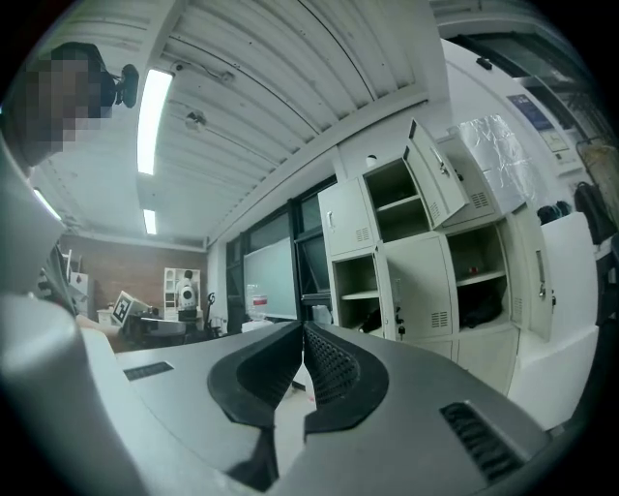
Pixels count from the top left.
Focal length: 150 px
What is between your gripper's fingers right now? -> Nothing; the gripper isn't holding anything.
Check whether the distance from the camera to the lockers at (415, 261) exceeds 1 m. Write 1 for yes and 0 for no. -> 0
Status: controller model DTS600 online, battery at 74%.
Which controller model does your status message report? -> The status message reports controller model DTS600.
Compare pixel (321, 224) with pixel (262, 230): which one is closer to the camera? Tell me briefly. -> That would be pixel (321, 224).
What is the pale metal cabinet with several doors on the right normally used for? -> It is normally used for storing belongings or equipment in separate compartments.
Find the distance between pixel (240, 122) and the camera. Measure in metres. Tell me briefly. -> 1.18 m.
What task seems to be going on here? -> Unclear, perhaps opening or closing lockers.
